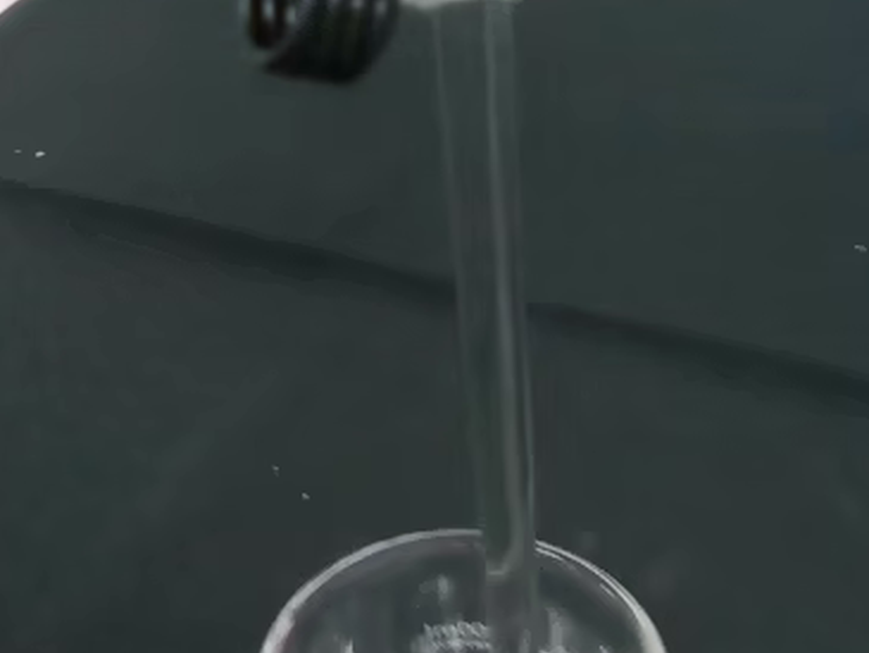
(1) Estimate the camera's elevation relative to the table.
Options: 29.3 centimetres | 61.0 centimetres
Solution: 29.3 centimetres
